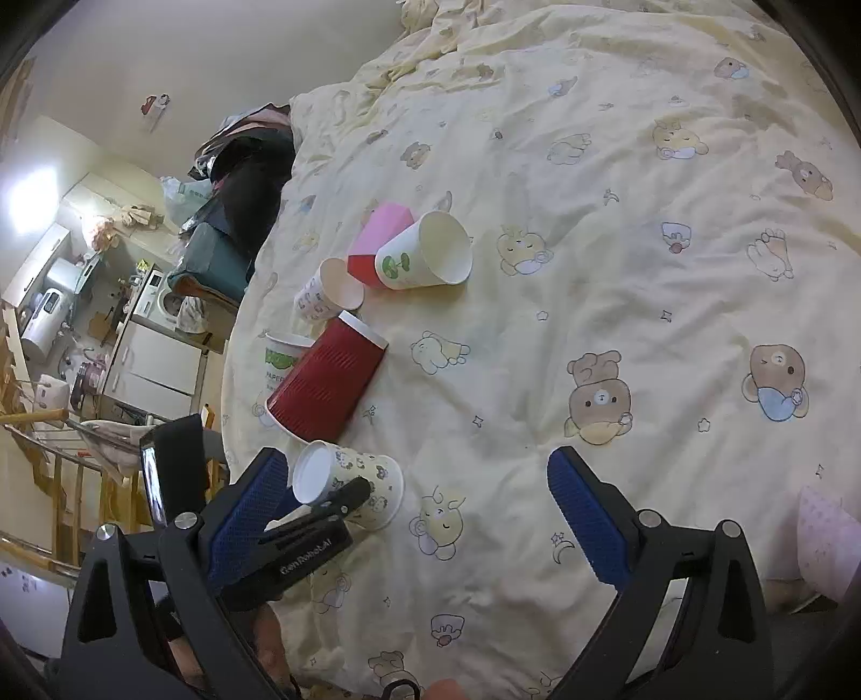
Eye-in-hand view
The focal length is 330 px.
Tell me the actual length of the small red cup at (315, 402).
I'd say 129 millimeters.

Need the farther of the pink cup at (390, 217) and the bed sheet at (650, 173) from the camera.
The pink cup is more distant.

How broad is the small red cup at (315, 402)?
Around 72 millimeters, I'd say.

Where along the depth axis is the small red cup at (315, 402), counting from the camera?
Close to 308 millimeters.

